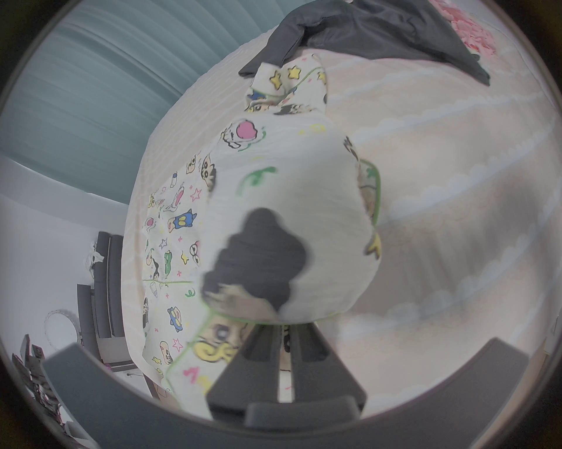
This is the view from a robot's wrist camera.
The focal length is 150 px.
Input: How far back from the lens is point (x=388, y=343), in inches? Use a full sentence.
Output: The camera is separated from point (x=388, y=343) by 3.0 inches.
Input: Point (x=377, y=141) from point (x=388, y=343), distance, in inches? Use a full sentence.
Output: Going straight from point (x=377, y=141) to point (x=388, y=343) covers 6.5 inches.
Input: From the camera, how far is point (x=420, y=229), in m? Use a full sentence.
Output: The range from the camera to point (x=420, y=229) is 0.087 meters.
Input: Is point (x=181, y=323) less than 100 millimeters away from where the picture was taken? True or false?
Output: false
